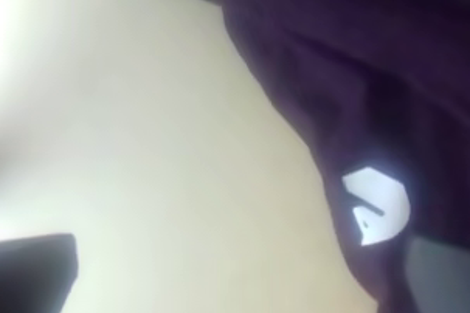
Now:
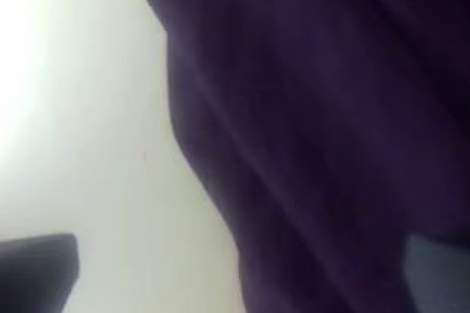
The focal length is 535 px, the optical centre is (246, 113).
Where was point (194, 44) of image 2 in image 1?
out of view
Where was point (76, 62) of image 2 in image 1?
out of view
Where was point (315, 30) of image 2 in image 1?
out of view
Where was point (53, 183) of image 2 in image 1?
[77, 45]
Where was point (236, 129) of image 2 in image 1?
out of view
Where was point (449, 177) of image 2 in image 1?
out of view
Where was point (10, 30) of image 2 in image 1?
out of view
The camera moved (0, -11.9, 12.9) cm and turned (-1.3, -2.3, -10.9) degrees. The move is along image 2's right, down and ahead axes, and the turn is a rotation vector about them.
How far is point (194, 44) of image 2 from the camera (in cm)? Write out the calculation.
Match in image 1: out of view, so can't triangulate
Estimated depth: about 18.0 cm
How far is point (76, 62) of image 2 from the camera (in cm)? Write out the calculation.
Match in image 1: out of view, so can't triangulate
Estimated depth: about 25.9 cm
